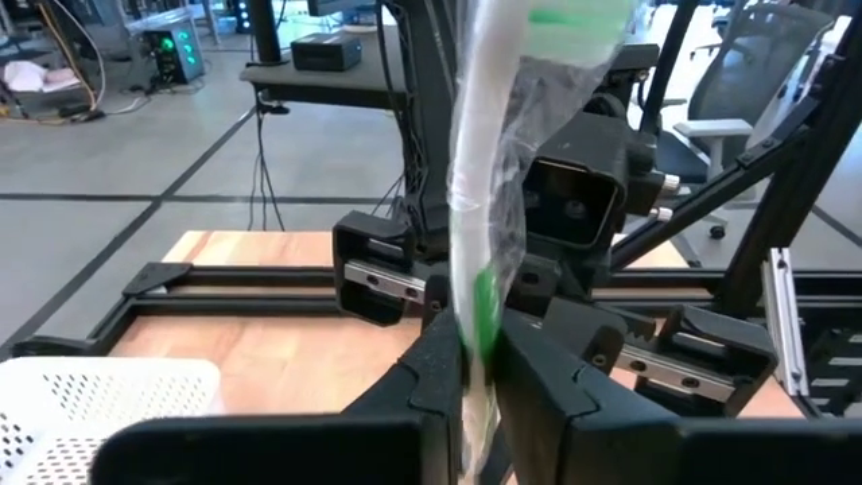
**Question:** pointing at the shaft @ (474, 309): required horizontal and vertical move
Reply in plain English.
**Answer:** The planar move that aligns the end effector with the shaft @ (474, 309) is 0.2 cm left and 1.2 cm up.

**Question:** sideways and vertical correction to aim the gripper at the green-and-white toothbrush @ (474, 202)? Reply in plain English.
**Answer:** To line the gripper up with the green-and-white toothbrush @ (474, 202), it should move 0.2 cm left and 3.5 cm up.

